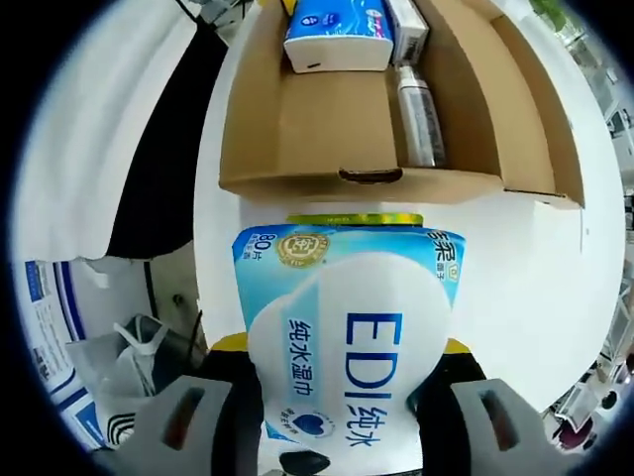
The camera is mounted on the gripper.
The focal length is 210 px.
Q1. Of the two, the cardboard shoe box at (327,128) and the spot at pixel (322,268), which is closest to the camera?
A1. the spot at pixel (322,268)

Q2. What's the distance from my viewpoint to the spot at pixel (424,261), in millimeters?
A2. approximately 63 millimetres

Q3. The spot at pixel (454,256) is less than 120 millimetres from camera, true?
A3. yes

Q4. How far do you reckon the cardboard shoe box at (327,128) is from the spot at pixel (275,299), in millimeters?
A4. approximately 162 millimetres

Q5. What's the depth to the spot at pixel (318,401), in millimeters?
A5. approximately 63 millimetres

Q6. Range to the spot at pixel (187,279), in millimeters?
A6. approximately 980 millimetres

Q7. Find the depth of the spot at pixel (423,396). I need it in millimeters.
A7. approximately 61 millimetres

